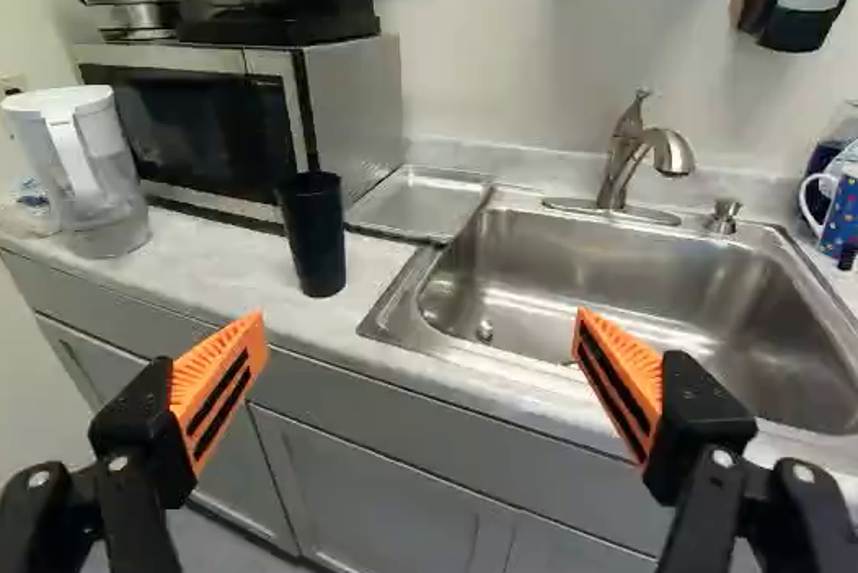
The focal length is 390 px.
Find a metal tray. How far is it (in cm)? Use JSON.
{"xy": [424, 203], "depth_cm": 84.3}
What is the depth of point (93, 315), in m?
0.727
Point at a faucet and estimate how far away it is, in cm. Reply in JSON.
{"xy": [623, 141], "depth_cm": 72.1}
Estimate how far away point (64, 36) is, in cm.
79.5
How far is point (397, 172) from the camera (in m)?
0.943
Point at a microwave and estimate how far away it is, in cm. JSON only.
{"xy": [222, 121], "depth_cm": 65.1}
